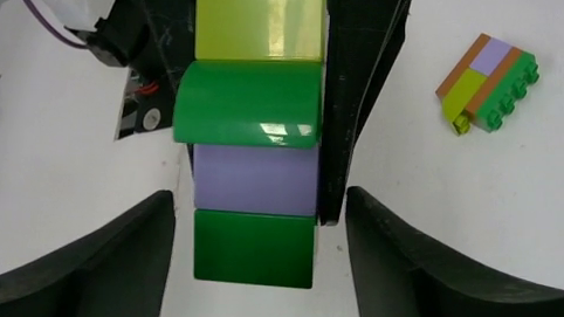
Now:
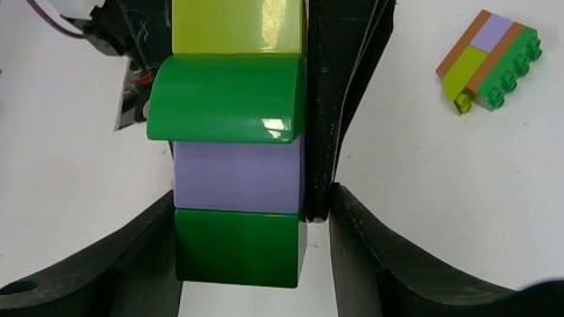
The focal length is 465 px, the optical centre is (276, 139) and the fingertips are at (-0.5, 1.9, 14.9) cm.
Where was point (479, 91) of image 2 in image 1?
[477, 113]
